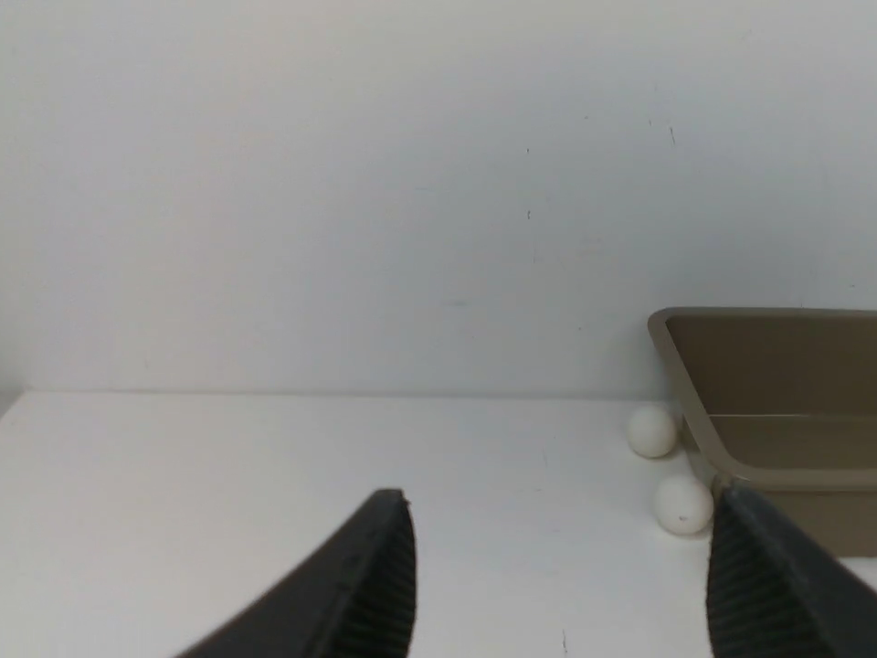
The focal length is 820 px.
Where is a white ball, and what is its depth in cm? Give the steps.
Position in the image: (685, 505)
Edges: (684, 474), (684, 534)
Size in pixels = 534 - 474 = 60 px
Physical size: about 3.9 cm
Depth = focal length * physical size / size in pixels = 820 * 3.9 / 60 = 53.3 cm
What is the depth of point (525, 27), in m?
0.568
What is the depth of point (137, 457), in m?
0.602
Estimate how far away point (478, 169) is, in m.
0.615
